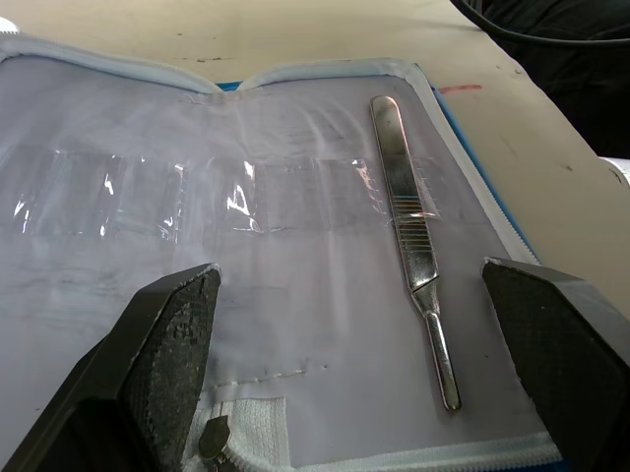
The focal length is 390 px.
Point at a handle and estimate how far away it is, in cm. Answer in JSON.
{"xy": [451, 400], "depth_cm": 8.0}
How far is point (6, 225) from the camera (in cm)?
10.3
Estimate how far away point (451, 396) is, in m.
0.081
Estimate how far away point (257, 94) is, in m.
0.152
